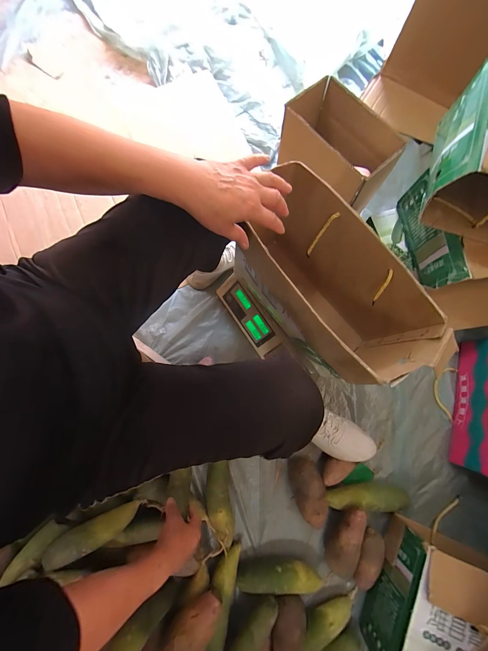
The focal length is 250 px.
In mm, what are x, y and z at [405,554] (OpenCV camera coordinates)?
(357, 507, 562)

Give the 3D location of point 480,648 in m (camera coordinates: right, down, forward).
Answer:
(0.454, 0.619, 0.487)

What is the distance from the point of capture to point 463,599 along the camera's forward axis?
1.651 ft

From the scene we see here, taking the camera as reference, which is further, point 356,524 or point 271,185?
point 356,524

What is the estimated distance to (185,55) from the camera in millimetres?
949

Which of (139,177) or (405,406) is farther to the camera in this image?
(405,406)

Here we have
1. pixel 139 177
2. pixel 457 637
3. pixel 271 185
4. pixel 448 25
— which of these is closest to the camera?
pixel 139 177

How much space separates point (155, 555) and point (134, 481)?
129 mm

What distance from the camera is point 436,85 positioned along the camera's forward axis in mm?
945

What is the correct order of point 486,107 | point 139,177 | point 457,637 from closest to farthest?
point 139,177 < point 486,107 < point 457,637

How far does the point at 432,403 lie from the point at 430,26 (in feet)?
3.856

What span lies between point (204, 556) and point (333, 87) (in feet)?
3.802

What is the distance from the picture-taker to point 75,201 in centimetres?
80.2

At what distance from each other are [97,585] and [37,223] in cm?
95.9

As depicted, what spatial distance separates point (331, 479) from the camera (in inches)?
24.63

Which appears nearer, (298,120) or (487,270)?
(487,270)

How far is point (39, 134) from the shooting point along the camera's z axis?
249mm

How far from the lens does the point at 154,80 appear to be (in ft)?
3.000

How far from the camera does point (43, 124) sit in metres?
0.244

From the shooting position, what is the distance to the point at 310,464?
64.5 centimetres

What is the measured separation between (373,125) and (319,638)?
117.3cm

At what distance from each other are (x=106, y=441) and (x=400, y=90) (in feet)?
4.568

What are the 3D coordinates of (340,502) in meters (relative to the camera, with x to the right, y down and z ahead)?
(0.233, 0.429, 0.616)
